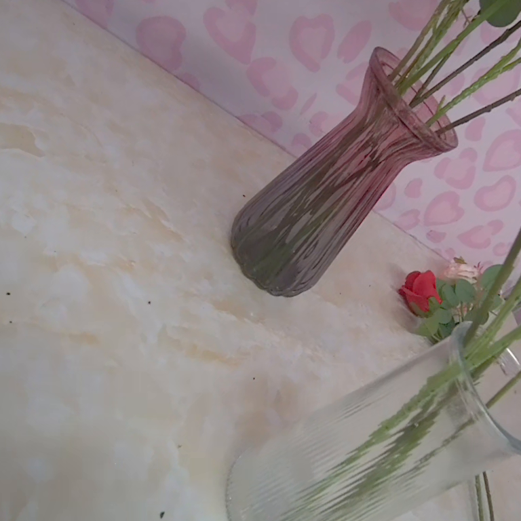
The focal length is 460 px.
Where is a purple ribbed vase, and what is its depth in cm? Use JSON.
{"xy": [327, 203], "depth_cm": 39.8}
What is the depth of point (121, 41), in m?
0.515
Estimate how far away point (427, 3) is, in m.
0.559
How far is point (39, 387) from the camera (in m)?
0.276
